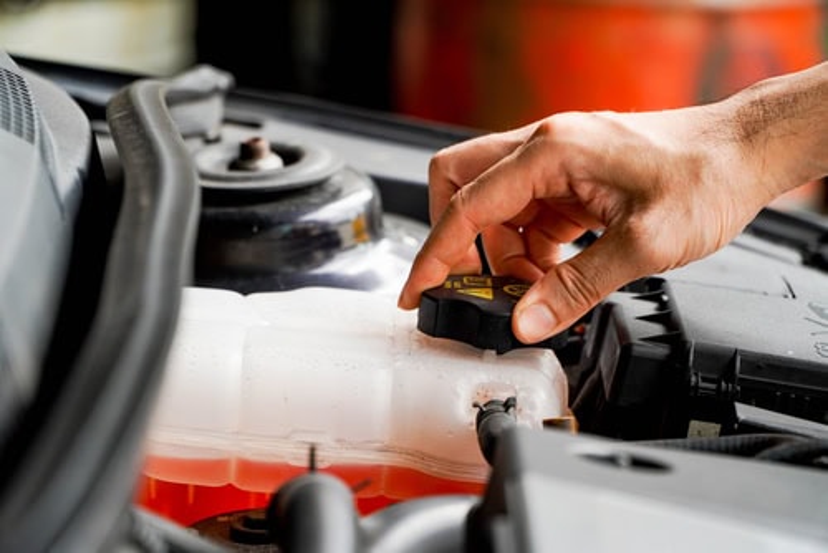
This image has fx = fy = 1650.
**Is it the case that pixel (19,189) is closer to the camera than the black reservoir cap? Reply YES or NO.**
YES

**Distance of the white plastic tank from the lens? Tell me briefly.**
The white plastic tank is at a depth of 68.9 centimeters.

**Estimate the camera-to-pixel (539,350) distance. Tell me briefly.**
In camera coordinates, pixel (539,350) has a depth of 71.1 centimeters.

